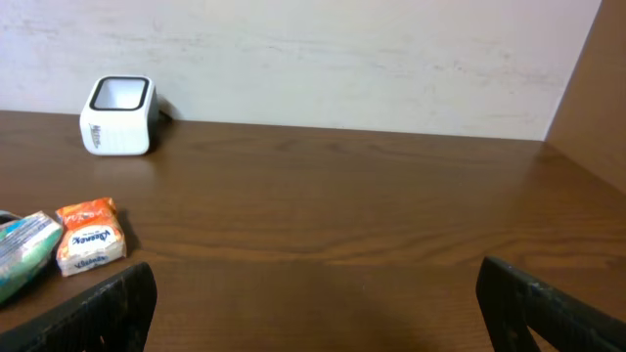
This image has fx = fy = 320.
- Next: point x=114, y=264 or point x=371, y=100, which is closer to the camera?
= point x=114, y=264
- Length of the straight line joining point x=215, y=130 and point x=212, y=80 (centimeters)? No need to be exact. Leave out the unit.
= 9
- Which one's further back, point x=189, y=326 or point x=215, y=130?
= point x=215, y=130
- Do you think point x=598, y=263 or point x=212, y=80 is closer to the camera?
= point x=598, y=263
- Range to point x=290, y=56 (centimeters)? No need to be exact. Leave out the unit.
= 55
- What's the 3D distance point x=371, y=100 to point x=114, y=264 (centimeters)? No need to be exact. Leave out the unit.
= 48
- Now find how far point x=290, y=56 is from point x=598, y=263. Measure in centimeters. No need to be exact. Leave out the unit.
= 51
